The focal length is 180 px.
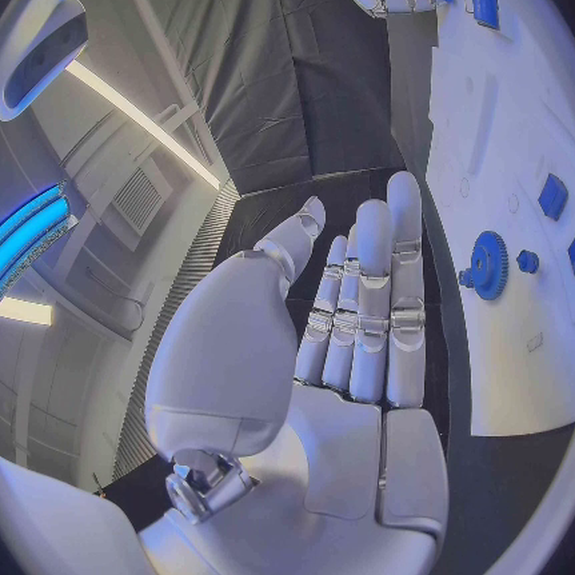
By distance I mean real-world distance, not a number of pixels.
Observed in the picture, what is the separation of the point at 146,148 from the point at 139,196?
35.6 centimetres

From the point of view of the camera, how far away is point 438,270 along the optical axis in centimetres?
26.8

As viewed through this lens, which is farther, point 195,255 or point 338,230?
point 195,255

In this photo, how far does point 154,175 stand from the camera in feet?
4.306

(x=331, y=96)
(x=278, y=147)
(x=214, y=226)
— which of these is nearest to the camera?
(x=331, y=96)

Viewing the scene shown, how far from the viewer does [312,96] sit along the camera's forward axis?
2.693ft

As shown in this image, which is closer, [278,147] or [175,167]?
[278,147]

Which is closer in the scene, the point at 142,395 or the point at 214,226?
the point at 142,395

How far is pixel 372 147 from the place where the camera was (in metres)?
0.952

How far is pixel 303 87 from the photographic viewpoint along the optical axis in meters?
0.790

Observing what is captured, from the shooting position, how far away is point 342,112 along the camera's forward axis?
0.855 m

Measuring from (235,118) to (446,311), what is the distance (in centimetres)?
132.6

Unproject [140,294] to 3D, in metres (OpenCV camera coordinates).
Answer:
(-1.214, 0.053, 1.201)

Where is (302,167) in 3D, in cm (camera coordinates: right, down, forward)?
(10.2, -66.3, 113.2)

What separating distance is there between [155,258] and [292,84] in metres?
1.537

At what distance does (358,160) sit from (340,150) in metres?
0.132

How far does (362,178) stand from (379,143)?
22.2 centimetres

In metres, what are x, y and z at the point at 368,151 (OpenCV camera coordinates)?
(0.534, -0.708, 0.976)

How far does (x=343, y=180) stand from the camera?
108.2cm

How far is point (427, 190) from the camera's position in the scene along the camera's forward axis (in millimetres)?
298

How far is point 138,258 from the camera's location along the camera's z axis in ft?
4.235

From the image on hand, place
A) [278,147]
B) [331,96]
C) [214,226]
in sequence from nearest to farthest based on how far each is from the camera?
[331,96], [278,147], [214,226]

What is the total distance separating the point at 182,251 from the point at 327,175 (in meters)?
1.304
